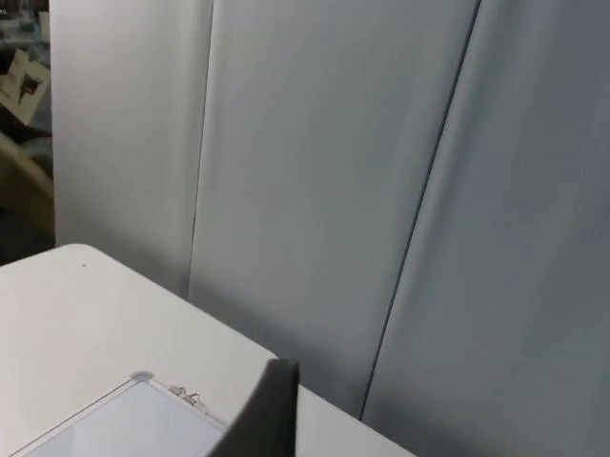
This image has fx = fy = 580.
Query: which is deeper the spot at pixel (154, 319) or the spot at pixel (415, 335)
Use a full sentence.
Result: Between the spot at pixel (154, 319) and the spot at pixel (415, 335), the greater distance from the camera belongs to the spot at pixel (154, 319).
Query: which is deeper the spot at pixel (527, 285) or the spot at pixel (396, 413)
Use a full sentence.
Result: Between the spot at pixel (527, 285) and the spot at pixel (396, 413), the greater distance from the camera belongs to the spot at pixel (396, 413).
Query: which is deeper the spot at pixel (276, 75) or the spot at pixel (26, 95)
Use a full sentence.
Result: Between the spot at pixel (276, 75) and the spot at pixel (26, 95), the greater distance from the camera belongs to the spot at pixel (26, 95).
